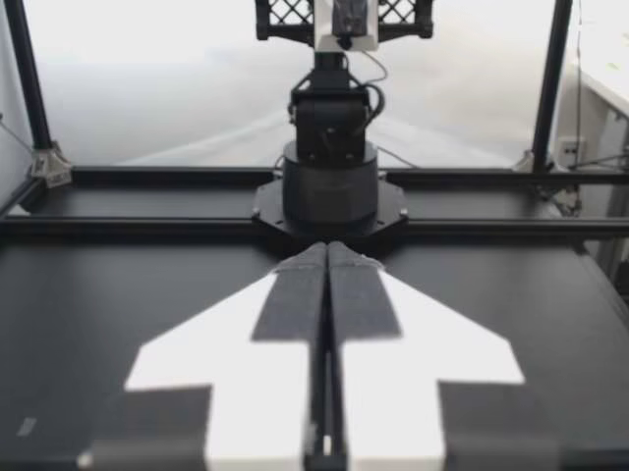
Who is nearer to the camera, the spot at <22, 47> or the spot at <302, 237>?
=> the spot at <302, 237>
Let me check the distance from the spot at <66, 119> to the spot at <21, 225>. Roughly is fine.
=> 26cm
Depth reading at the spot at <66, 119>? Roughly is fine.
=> 96cm
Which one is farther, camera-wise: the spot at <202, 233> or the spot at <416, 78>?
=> the spot at <416, 78>
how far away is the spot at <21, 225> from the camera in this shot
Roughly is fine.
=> 77cm
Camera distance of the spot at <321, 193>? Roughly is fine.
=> 69cm
